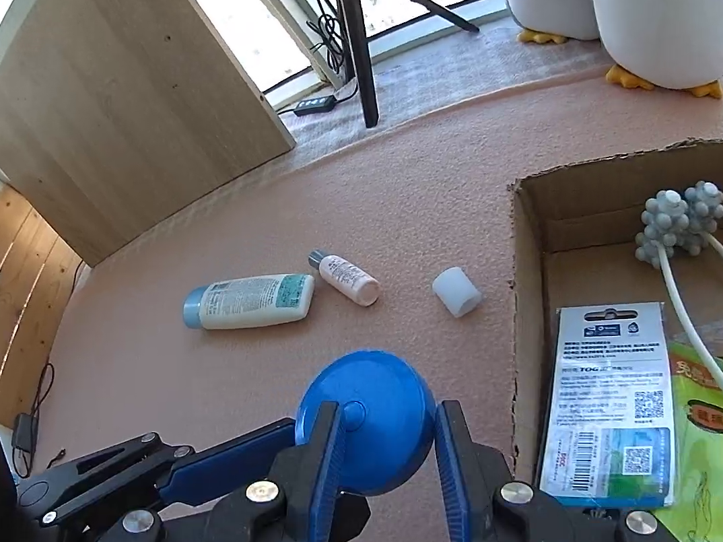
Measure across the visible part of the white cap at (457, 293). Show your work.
Physical span ≈ 3.1 cm
Endpoints: (441, 272), (471, 310)
Span in pixels = √((471 − 441)² + (310 − 272)²) = 48 px
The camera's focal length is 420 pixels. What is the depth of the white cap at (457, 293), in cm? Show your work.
Depth = focal length × physical span ÷ span in pixels = 420 × 3.1 ÷ 48 = 27.1 cm
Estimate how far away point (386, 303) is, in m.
0.285
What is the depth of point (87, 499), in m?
0.108
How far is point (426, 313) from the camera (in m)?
0.266
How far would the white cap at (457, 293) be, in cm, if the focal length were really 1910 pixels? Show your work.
Depth = focal length × physical span ÷ span in pixels = 1910 × 3.1 ÷ 48 = 123.4 cm
